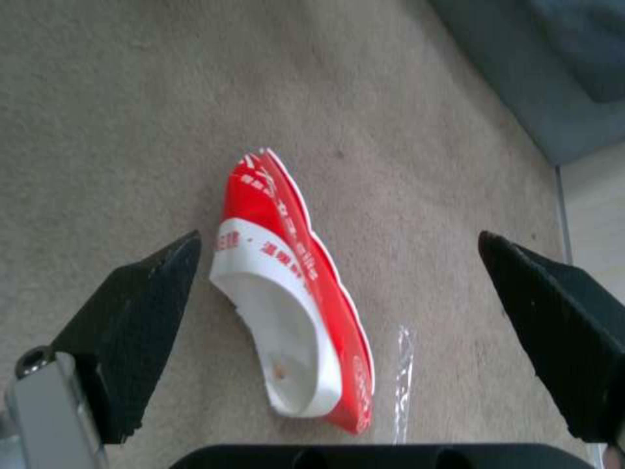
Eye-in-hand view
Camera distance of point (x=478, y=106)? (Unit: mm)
Depth: 481 millimeters.
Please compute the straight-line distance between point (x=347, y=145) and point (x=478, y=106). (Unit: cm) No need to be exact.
Roughly 29 centimeters.
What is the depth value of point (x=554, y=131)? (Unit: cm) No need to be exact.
Roughly 58 centimeters.
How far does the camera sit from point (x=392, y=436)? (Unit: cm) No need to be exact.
Estimated at 27 centimeters.
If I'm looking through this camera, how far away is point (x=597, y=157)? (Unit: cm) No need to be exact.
Around 60 centimeters.
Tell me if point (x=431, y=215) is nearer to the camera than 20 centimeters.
no
